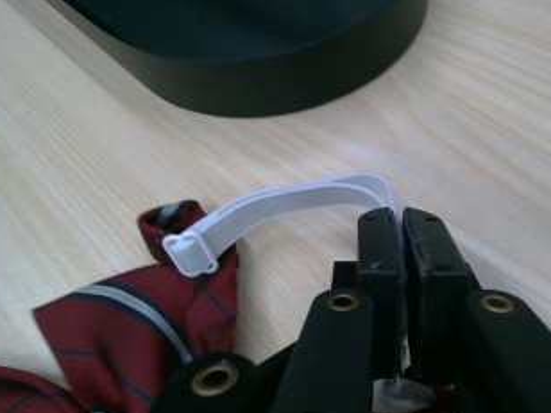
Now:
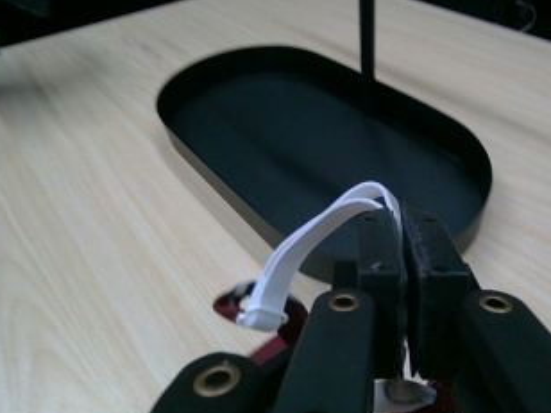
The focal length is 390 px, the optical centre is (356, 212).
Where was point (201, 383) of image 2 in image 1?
on the gripper
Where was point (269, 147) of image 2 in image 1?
out of view
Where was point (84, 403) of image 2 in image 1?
out of view
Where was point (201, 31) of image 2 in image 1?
out of view
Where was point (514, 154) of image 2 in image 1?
out of view
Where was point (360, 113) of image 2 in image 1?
out of view
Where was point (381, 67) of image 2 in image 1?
out of view
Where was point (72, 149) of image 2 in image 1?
out of view
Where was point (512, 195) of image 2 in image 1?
out of view
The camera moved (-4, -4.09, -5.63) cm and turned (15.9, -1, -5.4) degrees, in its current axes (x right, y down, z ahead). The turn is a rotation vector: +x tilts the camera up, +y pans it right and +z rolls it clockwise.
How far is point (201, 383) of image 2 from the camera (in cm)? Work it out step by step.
Match in image 1: it moves with the camera, so can't triangulate
Depth by eye ≈ 5.6 cm
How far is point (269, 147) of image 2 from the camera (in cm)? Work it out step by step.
Match in image 1: out of view, so can't triangulate
Depth by eye ≈ 30.9 cm
